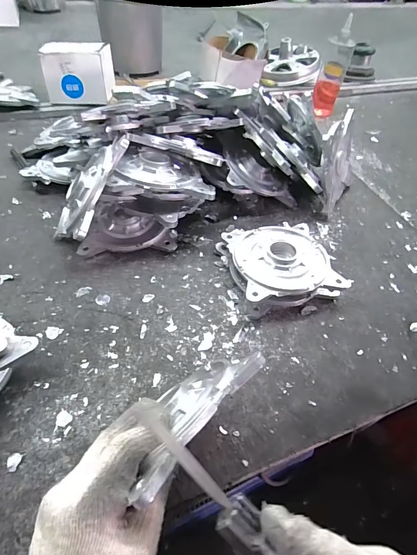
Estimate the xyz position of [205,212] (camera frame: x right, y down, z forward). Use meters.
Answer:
(-0.005, -0.113, 0.602)

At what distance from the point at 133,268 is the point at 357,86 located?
0.85 meters

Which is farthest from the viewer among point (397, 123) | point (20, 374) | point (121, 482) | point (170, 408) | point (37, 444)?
point (397, 123)

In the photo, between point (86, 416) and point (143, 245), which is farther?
point (143, 245)

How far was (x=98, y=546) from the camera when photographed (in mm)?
213

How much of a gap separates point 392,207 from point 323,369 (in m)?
0.39

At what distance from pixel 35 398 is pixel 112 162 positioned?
294 millimetres

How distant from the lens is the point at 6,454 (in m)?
0.34

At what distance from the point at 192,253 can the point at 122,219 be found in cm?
12.2

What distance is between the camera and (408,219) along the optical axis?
632mm

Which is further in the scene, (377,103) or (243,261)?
(377,103)

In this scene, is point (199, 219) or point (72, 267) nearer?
point (72, 267)

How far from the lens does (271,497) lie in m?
0.96

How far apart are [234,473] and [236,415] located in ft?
0.20

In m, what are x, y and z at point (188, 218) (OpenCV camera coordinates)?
(-0.034, -0.101, 0.593)

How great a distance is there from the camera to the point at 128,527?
9.24 inches

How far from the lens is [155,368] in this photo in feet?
1.36

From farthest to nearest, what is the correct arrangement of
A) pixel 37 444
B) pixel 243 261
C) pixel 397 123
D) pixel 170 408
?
pixel 397 123 → pixel 243 261 → pixel 37 444 → pixel 170 408

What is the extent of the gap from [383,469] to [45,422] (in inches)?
38.28

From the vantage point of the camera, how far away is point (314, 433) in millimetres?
383

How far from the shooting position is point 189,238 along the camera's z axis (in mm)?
562

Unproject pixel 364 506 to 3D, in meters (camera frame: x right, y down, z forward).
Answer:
(0.435, 0.637, 0.959)

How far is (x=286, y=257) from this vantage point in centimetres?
49.8
